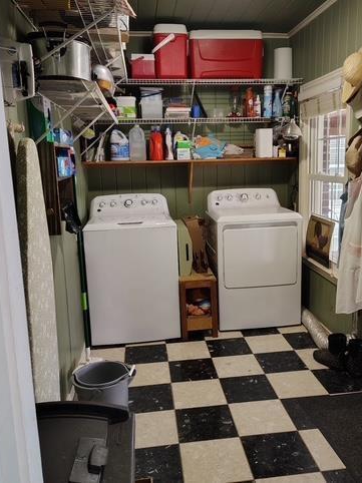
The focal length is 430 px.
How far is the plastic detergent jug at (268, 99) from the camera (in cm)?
363.5
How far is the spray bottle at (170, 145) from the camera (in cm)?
356.4
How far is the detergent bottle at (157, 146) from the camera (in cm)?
353.1
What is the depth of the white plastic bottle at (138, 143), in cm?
358.0
